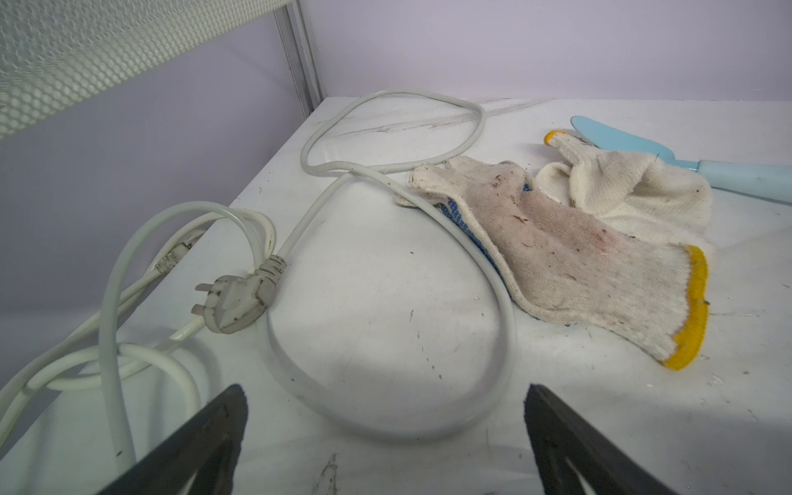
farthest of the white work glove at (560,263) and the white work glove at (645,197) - The white work glove at (645,197)
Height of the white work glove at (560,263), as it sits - 4.2 centimeters
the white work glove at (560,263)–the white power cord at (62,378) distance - 31.5 centimeters
